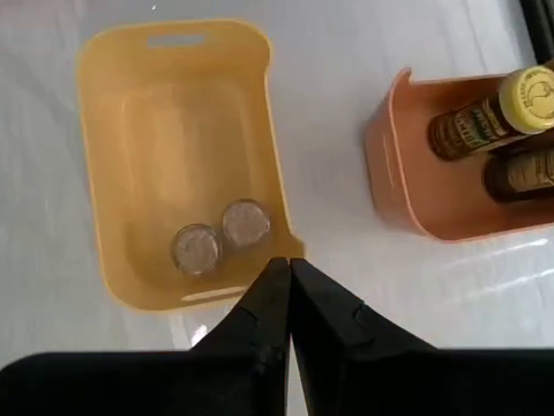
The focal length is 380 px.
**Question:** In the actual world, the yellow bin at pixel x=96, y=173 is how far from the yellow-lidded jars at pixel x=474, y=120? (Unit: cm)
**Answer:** 30.3

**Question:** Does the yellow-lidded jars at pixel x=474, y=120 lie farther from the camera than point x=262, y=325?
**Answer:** yep

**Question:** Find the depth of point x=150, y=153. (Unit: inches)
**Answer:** 13.0

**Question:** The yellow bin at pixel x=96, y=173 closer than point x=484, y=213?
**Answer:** yep

